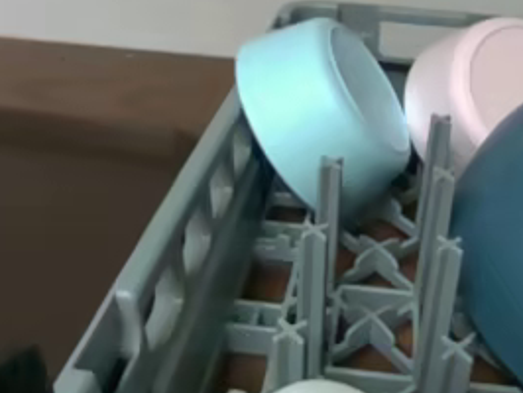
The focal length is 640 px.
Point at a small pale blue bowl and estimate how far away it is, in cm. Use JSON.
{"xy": [317, 97], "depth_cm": 32.1}
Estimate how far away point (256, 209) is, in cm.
36.3
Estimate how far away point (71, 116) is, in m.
0.502
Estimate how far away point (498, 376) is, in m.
0.300
